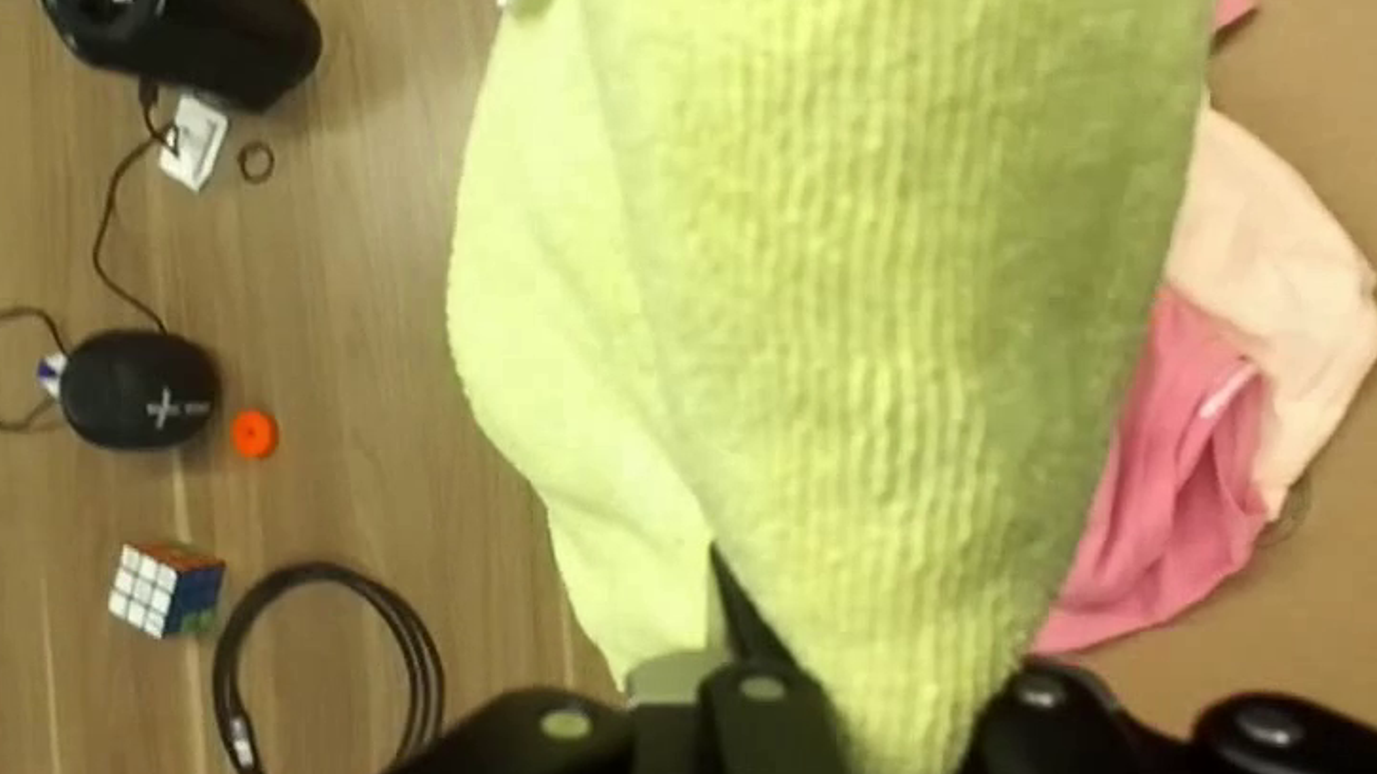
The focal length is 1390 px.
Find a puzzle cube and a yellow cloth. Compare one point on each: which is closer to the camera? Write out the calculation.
Puzzle cube: at (165, 590), depth ≈ 108.3 cm
Yellow cloth: at (886, 228), depth ≈ 11.9 cm
Depths: 11.9 < 108.3
Closer: yellow cloth
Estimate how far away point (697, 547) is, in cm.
15.8
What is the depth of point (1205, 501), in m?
0.54
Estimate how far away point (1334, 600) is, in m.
0.54
